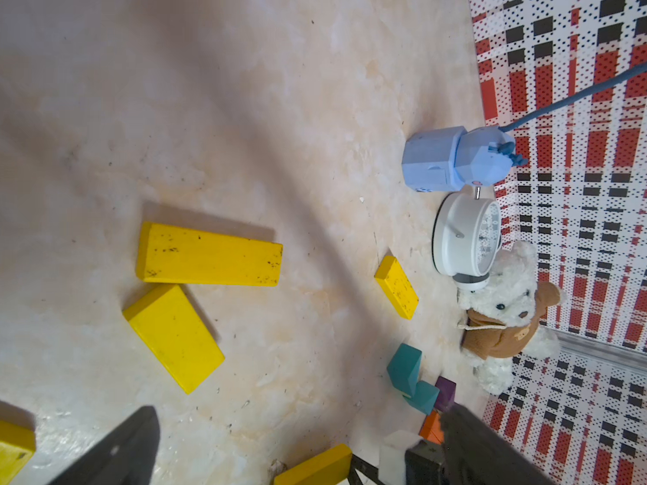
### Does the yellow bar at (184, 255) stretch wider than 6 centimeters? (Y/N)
N

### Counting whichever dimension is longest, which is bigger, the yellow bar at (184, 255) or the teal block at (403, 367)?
yellow bar

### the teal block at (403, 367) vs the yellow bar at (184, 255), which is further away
teal block

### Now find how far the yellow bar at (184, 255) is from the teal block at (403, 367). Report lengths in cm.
31.4

